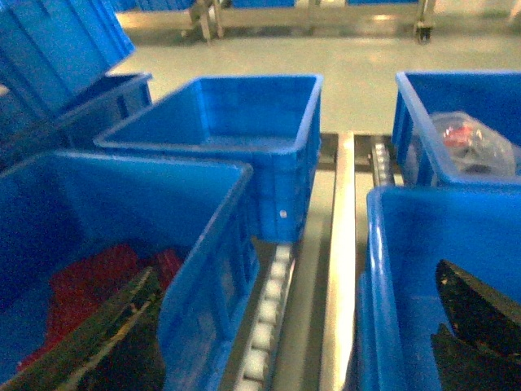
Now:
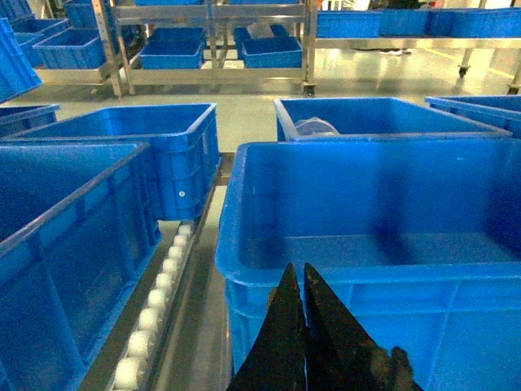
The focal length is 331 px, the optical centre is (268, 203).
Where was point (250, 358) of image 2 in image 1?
on the gripper
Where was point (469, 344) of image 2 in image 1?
out of view
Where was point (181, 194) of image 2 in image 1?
[283, 214]
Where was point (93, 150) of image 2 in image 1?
[187, 167]
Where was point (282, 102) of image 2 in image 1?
[408, 76]
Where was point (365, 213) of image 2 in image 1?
out of view
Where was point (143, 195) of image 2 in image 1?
[243, 231]
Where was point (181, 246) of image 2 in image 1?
[279, 279]
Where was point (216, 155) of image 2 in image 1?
[318, 139]
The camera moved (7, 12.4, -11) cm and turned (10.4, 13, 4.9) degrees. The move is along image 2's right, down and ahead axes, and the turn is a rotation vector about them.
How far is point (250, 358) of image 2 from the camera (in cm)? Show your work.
Same point in image 1: it moves with the camera, so can't triangulate
Depth by eye ≈ 6.4 cm
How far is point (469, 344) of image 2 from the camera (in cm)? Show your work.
Same point in image 1: out of view, so can't triangulate
Depth by eye ≈ 21.9 cm
